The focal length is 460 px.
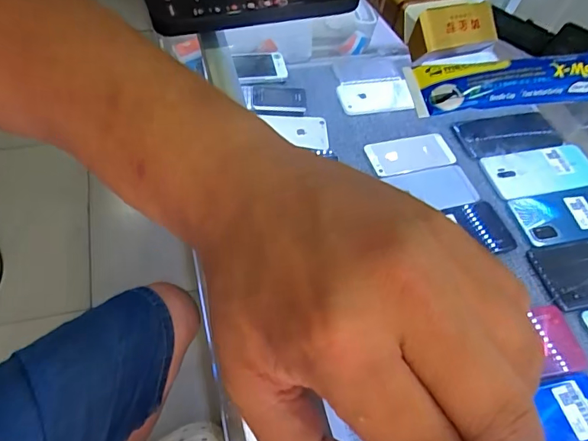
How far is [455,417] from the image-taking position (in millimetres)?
127

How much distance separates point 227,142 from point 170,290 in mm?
533

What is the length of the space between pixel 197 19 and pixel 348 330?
0.252 m

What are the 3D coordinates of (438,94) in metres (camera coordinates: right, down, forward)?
(0.088, -0.077, 0.284)

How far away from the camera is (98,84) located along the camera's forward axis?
211 mm

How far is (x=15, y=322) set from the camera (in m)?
1.085

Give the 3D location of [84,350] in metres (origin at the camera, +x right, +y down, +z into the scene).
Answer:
(-0.255, 0.158, 0.545)

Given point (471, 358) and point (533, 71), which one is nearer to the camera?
point (471, 358)

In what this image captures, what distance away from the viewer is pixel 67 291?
1.151m

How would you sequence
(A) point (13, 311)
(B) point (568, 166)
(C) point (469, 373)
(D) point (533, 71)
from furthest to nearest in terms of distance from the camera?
1. (A) point (13, 311)
2. (B) point (568, 166)
3. (D) point (533, 71)
4. (C) point (469, 373)

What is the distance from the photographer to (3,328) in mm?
1077

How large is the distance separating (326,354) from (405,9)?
262mm

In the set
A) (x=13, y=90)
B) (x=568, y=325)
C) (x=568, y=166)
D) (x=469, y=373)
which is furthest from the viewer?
(x=568, y=166)

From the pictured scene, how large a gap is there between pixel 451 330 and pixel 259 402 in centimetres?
6.7

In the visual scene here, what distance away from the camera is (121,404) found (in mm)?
546

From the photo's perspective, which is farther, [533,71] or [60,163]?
[60,163]

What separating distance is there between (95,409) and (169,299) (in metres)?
0.179

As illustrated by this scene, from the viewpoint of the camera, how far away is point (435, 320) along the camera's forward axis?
12.4 cm

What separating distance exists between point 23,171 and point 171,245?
1.825 ft

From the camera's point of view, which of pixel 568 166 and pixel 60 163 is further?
pixel 60 163

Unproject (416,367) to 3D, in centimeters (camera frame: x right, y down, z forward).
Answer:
(3.4, 4.1, 12.7)

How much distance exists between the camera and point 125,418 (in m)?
0.554

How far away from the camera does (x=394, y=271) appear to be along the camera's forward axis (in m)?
0.125
